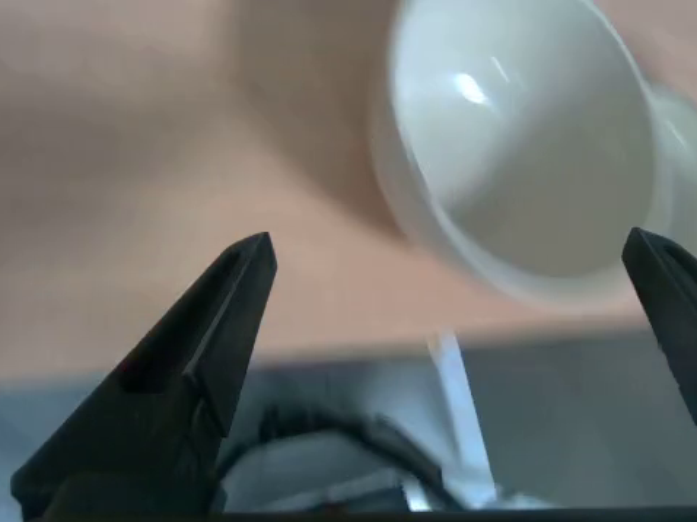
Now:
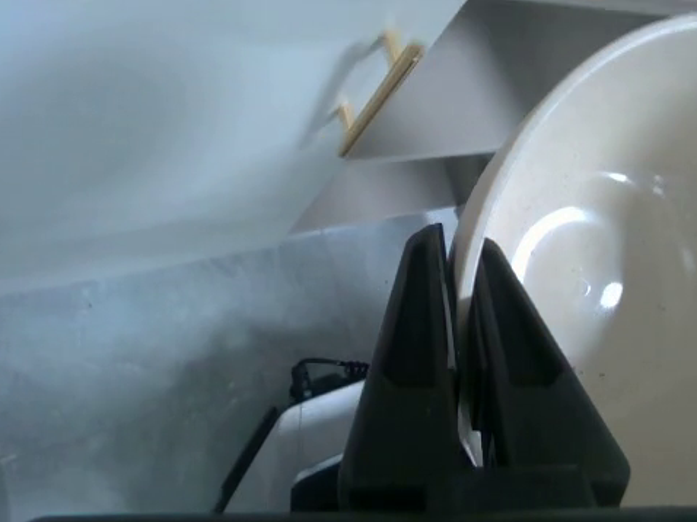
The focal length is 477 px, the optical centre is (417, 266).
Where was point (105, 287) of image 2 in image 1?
hidden
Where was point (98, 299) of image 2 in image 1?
hidden
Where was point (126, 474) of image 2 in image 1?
out of view
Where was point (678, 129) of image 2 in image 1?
out of view
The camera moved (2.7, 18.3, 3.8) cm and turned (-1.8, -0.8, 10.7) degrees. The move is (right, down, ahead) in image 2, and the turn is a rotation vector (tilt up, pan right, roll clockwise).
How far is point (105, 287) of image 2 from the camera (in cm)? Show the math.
In image 1: hidden, so can't triangulate
Depth by eye ~ 77.0 cm
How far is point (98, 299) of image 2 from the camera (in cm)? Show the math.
In image 1: hidden, so can't triangulate
Depth by eye ~ 76.5 cm
